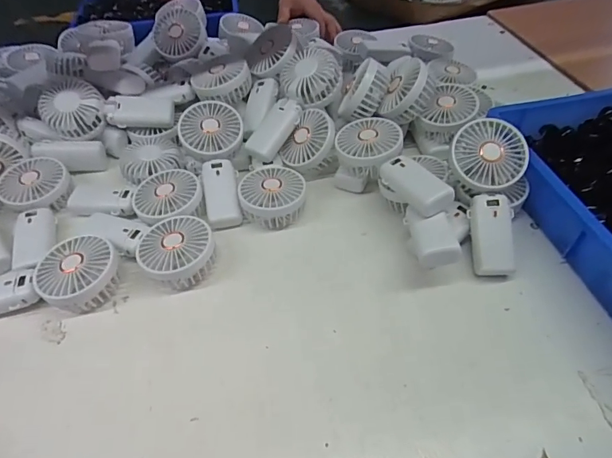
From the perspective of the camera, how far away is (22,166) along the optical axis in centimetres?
57.9

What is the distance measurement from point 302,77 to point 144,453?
0.486 meters

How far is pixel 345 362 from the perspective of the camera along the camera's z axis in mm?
422

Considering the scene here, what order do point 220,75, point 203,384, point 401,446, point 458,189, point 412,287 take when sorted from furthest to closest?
point 220,75 → point 458,189 → point 412,287 → point 203,384 → point 401,446

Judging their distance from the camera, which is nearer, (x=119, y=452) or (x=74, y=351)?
(x=119, y=452)

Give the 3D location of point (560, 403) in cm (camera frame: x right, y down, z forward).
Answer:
(23.9, 16.4, 38.8)

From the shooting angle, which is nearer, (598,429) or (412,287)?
(598,429)

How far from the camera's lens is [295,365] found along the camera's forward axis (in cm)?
42.1

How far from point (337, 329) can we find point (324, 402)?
8.1 cm

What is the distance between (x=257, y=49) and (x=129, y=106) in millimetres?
214

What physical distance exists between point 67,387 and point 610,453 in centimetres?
51.1

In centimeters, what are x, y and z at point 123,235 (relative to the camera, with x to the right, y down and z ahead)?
(-22.3, 0.8, 50.4)

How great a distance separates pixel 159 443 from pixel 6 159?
1.530 feet

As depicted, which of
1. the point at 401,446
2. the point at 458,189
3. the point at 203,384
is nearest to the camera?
the point at 401,446

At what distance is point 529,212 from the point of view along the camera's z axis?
0.541 m

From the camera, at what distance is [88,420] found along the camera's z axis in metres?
0.396

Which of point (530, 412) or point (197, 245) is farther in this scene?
point (197, 245)

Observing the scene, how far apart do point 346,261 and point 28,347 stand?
365 mm

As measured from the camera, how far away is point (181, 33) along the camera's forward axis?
27.68 inches

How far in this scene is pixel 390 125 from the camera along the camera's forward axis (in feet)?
1.807

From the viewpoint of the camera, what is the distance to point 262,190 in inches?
20.97

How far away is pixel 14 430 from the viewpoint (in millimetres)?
392

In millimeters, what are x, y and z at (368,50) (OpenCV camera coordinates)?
(112, -319, 737)
